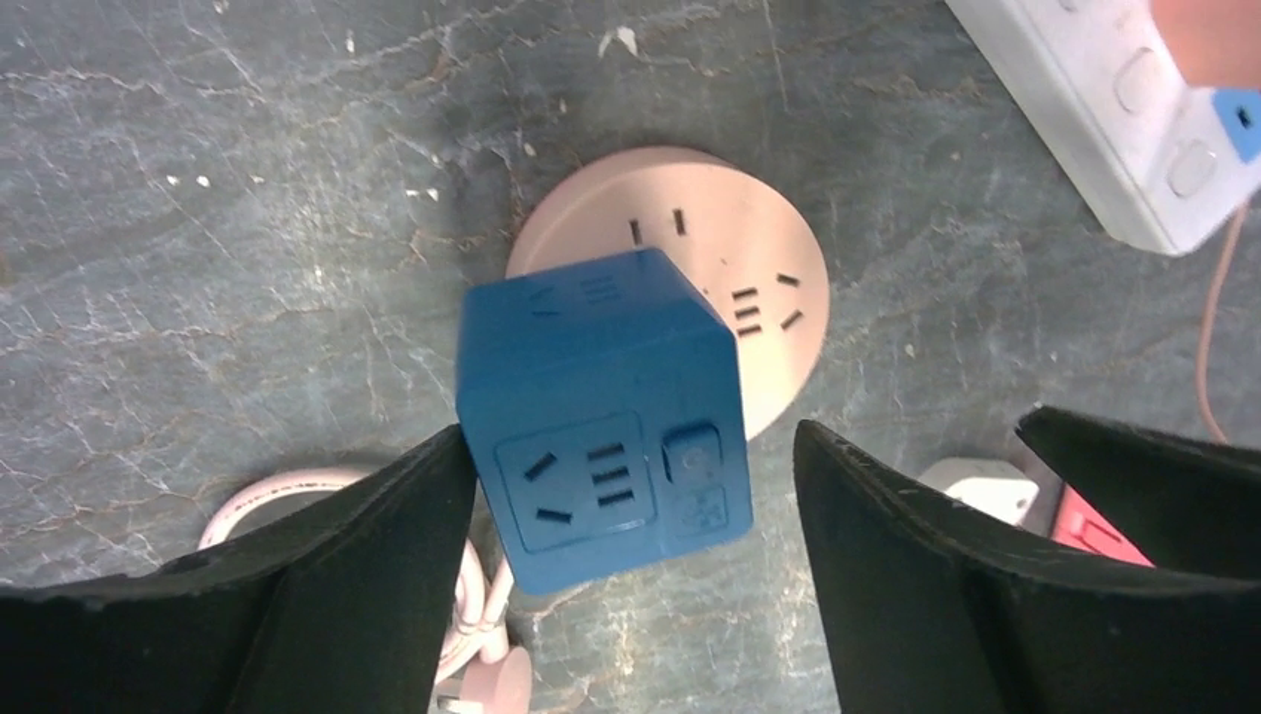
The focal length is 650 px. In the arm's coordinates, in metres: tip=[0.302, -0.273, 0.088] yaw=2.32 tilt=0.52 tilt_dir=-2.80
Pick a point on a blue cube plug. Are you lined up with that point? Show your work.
Blue cube plug: pixel (597, 372)
Spot straight below the gripper: (632, 439)
Error right in the image ~ -0.009 m
Error up in the image ~ 0.023 m
Image right, in the arm's axes = (cos(yaw), sin(yaw)) = (cos(2.32), sin(2.32)) = (-0.681, 0.732)
Image up, in the arm's axes = (-sin(yaw), cos(yaw)) = (-0.732, -0.681)
Move = error right * image right + error up * image up = -0.009 * (-0.681, 0.732) + 0.023 * (-0.732, -0.681) = (-0.011, -0.022) m
Goal = tip + move = (0.302, -0.273) + (-0.011, -0.022) = (0.291, -0.295) m
Distance to move = sqrt((-0.011)**2 + (-0.022)**2) = 0.025 m
Lined up (within 0.02 m)? 0.025 >= 0.02, so no
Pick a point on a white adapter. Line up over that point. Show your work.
White adapter: pixel (1153, 140)
Spot straight below the gripper: (632, 439)
Error right in the image ~ 0.181 m
Error up in the image ~ 0.060 m
Image right, in the arm's axes = (cos(yaw), sin(yaw)) = (cos(2.32), sin(2.32)) = (-0.681, 0.732)
Image up, in the arm's axes = (-sin(yaw), cos(yaw)) = (-0.732, -0.681)
Move = error right * image right + error up * image up = 0.181 * (-0.681, 0.732) + 0.060 * (-0.732, -0.681) = (-0.167, 0.092) m
Goal = tip + move = (0.302, -0.273) + (-0.167, 0.092) = (0.135, -0.181) m
Distance to move = sqrt((-0.167)**2 + 0.092**2) = 0.191 m
Lined up before the move (within 0.02 m)? 0.191 >= 0.02, so no
